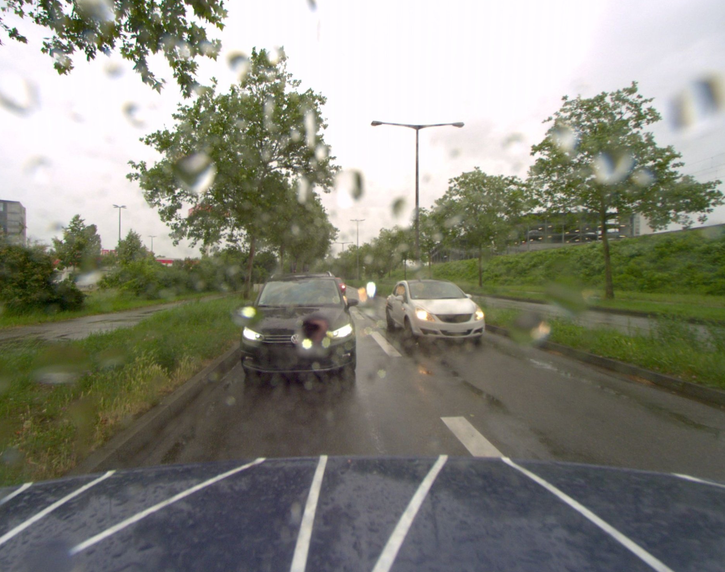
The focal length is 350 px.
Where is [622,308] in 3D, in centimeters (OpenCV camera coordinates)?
(1102, 94, 1672)

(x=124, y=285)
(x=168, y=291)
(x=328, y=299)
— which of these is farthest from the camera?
(x=168, y=291)

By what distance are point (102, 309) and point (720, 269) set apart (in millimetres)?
37529

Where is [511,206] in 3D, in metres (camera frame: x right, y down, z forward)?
(12.70, -7.00, 32.69)

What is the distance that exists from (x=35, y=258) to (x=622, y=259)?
46210mm

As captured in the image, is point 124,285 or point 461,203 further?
point 461,203

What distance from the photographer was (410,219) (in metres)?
49.6

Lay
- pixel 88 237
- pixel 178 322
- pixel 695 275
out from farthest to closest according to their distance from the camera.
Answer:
pixel 695 275 → pixel 88 237 → pixel 178 322

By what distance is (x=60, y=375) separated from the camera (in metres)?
4.68

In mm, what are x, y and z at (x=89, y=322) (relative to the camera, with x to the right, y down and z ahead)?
(-10195, 1377, 12131)

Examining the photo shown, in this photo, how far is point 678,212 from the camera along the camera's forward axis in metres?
18.9

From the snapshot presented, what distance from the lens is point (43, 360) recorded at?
16.0 feet

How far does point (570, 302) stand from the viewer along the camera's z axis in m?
19.8

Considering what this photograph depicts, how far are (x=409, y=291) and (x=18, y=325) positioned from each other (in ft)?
41.4

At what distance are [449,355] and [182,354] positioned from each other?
529 cm

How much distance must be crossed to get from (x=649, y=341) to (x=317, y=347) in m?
6.05

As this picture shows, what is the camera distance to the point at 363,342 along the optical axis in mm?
8782

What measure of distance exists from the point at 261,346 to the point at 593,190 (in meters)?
19.4

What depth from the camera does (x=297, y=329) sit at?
5.15 meters

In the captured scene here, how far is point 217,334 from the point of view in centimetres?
918

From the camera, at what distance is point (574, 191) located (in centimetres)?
2030

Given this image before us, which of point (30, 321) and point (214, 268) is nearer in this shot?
point (30, 321)

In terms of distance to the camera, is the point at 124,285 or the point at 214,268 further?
the point at 214,268
